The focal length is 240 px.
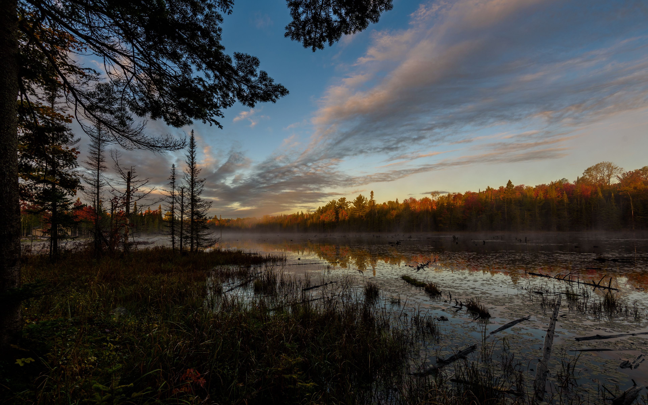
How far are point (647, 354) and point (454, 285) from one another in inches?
261

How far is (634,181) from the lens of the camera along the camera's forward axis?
6047cm

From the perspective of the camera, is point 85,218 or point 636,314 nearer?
point 636,314

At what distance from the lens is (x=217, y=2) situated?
14.0 feet

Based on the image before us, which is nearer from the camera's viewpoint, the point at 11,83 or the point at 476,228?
the point at 11,83

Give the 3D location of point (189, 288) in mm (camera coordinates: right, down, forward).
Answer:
(-4971, 3190, 8688)

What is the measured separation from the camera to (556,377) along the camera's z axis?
433 cm

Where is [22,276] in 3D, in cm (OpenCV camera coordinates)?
(-992, 245, 775)

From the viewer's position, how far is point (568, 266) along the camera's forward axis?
16.0 metres

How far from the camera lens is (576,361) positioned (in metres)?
4.73

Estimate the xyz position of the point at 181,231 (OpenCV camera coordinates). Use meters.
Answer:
(-13.61, 2.82, 22.55)

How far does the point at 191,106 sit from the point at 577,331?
36.5ft

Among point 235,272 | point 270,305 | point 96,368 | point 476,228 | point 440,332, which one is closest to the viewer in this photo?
point 96,368

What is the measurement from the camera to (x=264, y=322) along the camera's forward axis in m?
5.61

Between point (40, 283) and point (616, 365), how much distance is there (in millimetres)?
10078

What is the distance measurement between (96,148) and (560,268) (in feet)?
114

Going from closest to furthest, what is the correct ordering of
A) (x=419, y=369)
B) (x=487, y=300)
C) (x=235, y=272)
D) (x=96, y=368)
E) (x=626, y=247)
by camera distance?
(x=96, y=368) < (x=419, y=369) < (x=487, y=300) < (x=235, y=272) < (x=626, y=247)

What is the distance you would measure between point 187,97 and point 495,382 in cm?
778

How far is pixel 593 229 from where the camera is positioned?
63.1m

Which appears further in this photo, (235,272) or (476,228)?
(476,228)

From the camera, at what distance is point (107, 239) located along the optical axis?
1603 cm

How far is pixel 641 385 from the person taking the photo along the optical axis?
4.09 metres

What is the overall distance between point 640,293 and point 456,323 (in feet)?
30.8
